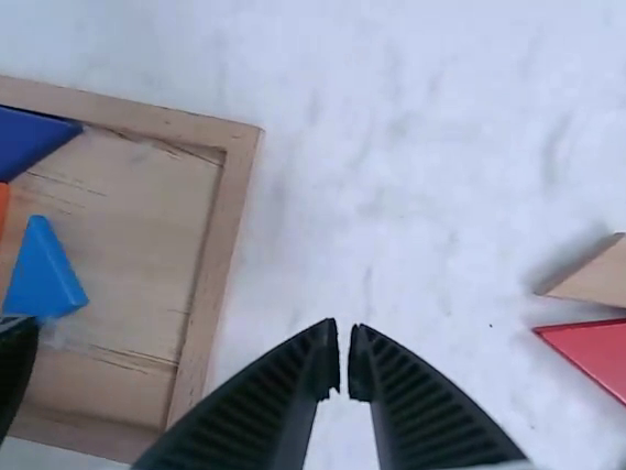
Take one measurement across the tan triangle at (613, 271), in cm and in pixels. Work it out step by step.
Physical span ≈ 2.4 cm
Edges: (609, 305), (619, 232)
Apparent span = √((619 − 609)² + (305 − 232)²) = 74 px
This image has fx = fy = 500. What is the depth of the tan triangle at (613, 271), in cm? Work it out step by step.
Distance from the camera = focal length × physical span ÷ apparent span = 500 × 2.4 ÷ 74 = 16.2 cm
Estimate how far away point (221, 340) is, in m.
0.176
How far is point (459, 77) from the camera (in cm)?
16.7
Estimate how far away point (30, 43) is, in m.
0.175
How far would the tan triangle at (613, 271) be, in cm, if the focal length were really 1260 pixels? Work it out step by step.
Distance from the camera = focal length × physical span ÷ apparent span = 1260 × 2.4 ÷ 74 = 40.9 cm
